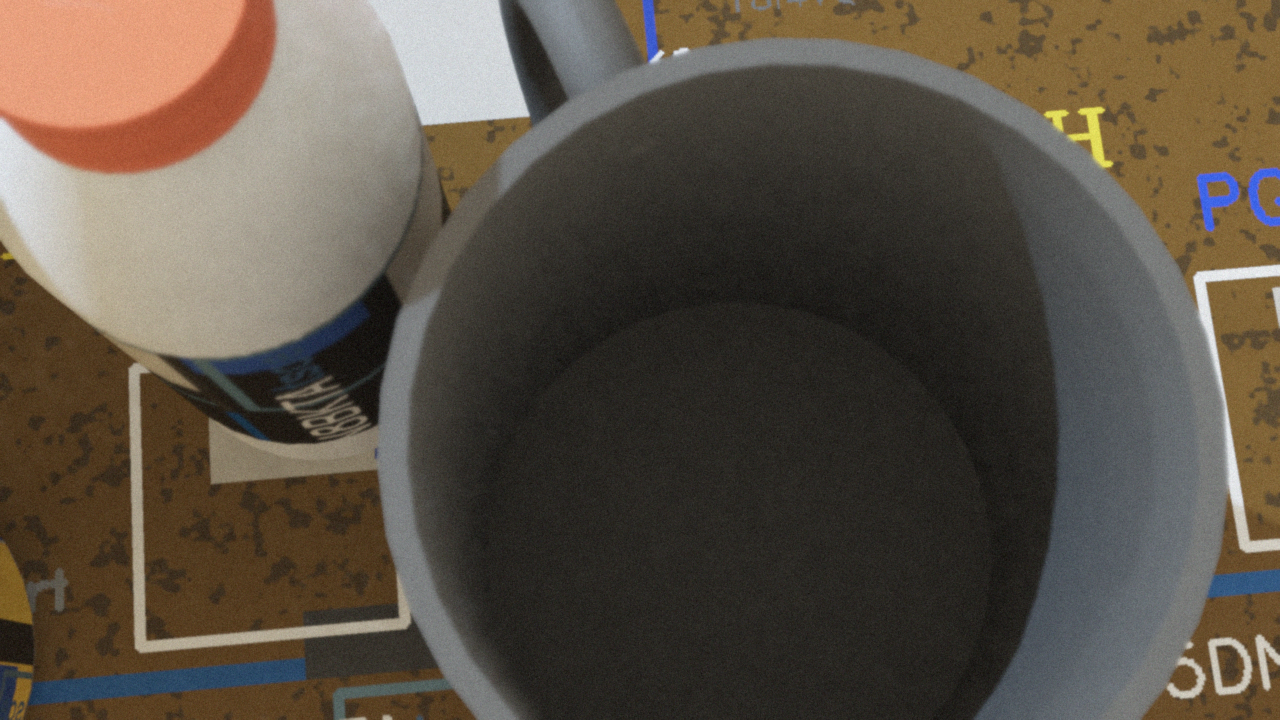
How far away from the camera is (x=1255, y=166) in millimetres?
283

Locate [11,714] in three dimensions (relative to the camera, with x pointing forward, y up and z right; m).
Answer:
(0.252, -0.053, -0.095)

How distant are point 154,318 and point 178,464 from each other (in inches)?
3.56

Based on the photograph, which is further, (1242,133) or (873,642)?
(1242,133)

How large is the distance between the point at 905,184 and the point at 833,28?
0.299ft

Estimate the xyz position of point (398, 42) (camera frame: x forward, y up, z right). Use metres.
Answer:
(0.287, 0.055, -0.042)

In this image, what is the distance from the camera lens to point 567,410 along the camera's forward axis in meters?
0.27

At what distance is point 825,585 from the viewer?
10.35 inches

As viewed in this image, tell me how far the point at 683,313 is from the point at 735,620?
0.05 m

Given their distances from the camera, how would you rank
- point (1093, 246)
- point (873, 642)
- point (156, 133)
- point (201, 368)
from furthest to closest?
point (873, 642) → point (201, 368) → point (1093, 246) → point (156, 133)

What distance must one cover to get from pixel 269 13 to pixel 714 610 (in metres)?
0.13

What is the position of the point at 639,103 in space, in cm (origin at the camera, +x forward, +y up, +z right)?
(17.9, 2.7, 0.0)

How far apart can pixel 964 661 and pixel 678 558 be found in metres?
0.05

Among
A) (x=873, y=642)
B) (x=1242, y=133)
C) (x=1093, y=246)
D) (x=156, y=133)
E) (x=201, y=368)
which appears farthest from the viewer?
(x=1242, y=133)

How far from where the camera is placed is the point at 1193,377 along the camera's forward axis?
0.17 meters

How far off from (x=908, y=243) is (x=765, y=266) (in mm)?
34

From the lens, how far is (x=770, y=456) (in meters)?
0.27

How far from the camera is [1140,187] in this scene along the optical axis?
282 millimetres

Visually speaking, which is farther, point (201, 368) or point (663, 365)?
point (663, 365)

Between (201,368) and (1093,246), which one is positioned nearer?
(1093,246)

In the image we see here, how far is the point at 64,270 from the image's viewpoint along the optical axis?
7.21 inches

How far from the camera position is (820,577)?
0.26m

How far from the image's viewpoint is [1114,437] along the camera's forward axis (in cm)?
19.6
